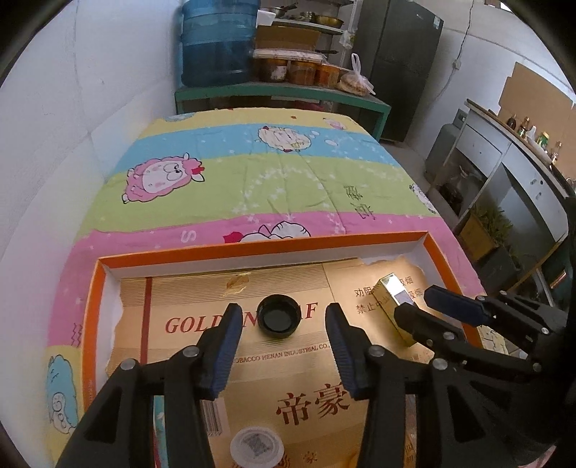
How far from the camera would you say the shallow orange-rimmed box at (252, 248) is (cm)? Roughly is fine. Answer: 16 centimeters from the camera.
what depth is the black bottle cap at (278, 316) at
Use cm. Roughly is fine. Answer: Maybe 15 centimeters.
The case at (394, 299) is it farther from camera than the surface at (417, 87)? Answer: Nope.
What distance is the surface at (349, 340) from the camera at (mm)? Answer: That's 86 millimeters.
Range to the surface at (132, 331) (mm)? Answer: It's roughly 129 millimeters from the lens.
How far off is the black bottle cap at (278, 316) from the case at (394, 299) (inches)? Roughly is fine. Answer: Roughly 4 inches.
